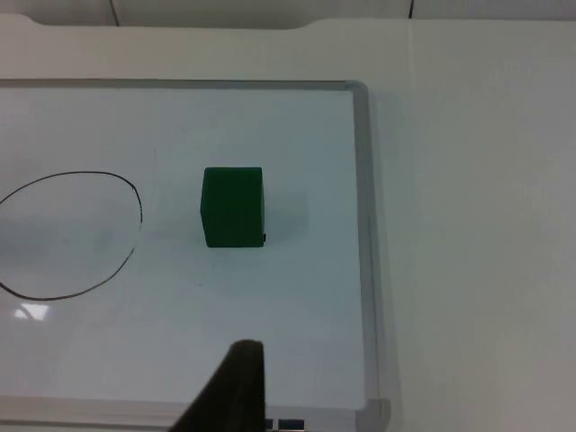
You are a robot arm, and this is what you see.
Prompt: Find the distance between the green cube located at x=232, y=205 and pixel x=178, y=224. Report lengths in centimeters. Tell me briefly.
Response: Straight-line distance, the green cube located at x=232, y=205 to pixel x=178, y=224: 8 centimeters.

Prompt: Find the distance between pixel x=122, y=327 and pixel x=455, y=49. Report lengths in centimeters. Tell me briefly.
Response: Straight-line distance, pixel x=122, y=327 to pixel x=455, y=49: 48 centimeters.

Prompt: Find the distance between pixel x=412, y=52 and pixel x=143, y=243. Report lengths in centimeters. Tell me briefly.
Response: Straight-line distance, pixel x=412, y=52 to pixel x=143, y=243: 39 centimeters.

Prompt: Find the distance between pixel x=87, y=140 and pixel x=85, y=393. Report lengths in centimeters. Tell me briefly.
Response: Straight-line distance, pixel x=87, y=140 to pixel x=85, y=393: 27 centimeters.

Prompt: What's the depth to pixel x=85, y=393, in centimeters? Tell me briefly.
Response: Relative to the camera, pixel x=85, y=393 sits at a depth of 39 centimeters.

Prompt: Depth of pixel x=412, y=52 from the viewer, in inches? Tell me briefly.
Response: Seen from the camera, pixel x=412, y=52 lies at a depth of 25 inches.

